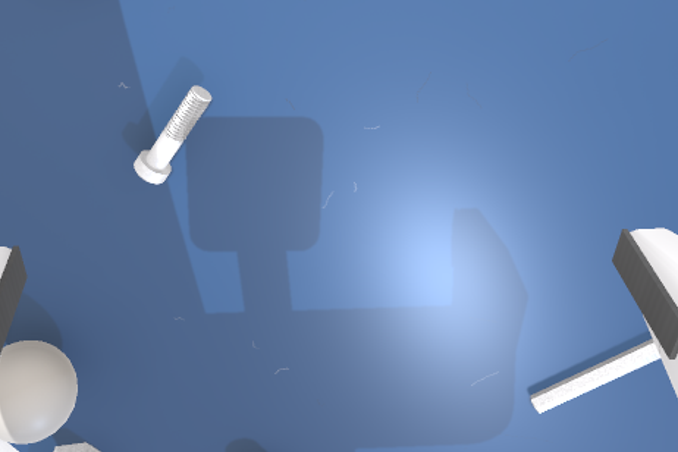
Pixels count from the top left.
- Is the gripper currently to the right of the hex key at (595, 376), so that it must move left?
- no
- how far sideways is the bolt at (172, 137) from the tool tip
(Unit: millimeters) No need to be exact. Use a full sentence.
- The left/right displacement of the bolt at (172, 137) relative to the tool tip is 39 mm to the left.
- depth from camera for the bolt at (172, 137)
(Unit: millimeters) No need to be exact. Use a full sentence.
- The picture puts the bolt at (172, 137) at a depth of 253 mm.
- What direction, left or right, puts the gripper in line with the ball at (31, 392)? Use a full sentence.
- For alignment with the ball at (31, 392), the direction of travel is left.
- Distance of the ball at (31, 392) from the lens? (Unit: millimeters) No need to be exact. Use a full sentence.
- From the lens, the ball at (31, 392) is about 284 mm away.
- How far am I from the surface at (291, 314), measured at the fingertips? (Unit: millimeters) No need to be exact. Use a full sentence.
- Distance from the claw tips to the surface at (291, 314) is estimated at 184 mm.
